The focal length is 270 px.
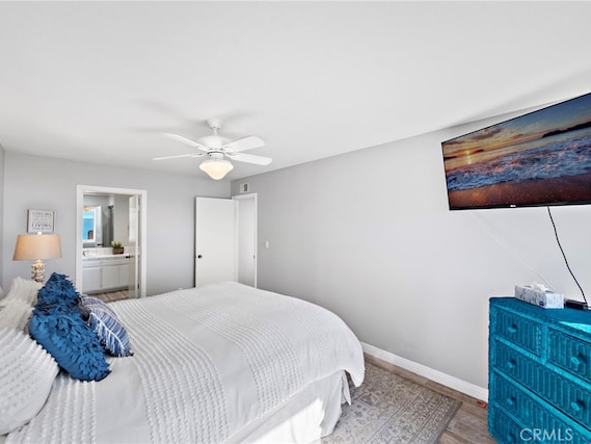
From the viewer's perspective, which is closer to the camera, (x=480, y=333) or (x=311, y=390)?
(x=311, y=390)

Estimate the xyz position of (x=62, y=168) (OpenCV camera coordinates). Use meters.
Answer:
(-3.16, -0.72, 3.74)

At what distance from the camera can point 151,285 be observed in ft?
14.5

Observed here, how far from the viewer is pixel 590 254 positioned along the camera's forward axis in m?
1.83

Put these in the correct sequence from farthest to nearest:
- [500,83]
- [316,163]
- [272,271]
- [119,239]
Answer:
[119,239] → [272,271] → [316,163] → [500,83]

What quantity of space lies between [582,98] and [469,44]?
2.34ft

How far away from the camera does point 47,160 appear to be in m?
3.63

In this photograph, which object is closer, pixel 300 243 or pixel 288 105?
pixel 288 105

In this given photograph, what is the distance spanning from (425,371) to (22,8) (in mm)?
3692

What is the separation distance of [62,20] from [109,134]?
5.65 feet

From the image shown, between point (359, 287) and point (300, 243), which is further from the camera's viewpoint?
point (300, 243)

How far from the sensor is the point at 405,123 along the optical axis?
2.40 meters

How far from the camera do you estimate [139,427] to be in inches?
44.7

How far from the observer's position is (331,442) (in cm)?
187

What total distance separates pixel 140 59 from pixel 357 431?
2.74 metres

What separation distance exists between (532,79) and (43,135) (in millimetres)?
4115

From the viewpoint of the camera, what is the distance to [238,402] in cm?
143

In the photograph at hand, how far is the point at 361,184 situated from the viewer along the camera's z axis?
3.24 metres

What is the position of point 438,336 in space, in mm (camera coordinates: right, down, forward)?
(1366, 1090, 2600)

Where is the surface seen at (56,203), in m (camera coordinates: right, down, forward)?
(-3.21, -0.25, 3.69)

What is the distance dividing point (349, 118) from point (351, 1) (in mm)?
1223

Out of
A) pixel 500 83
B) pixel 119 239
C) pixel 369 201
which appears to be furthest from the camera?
pixel 119 239

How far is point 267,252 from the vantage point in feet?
15.0
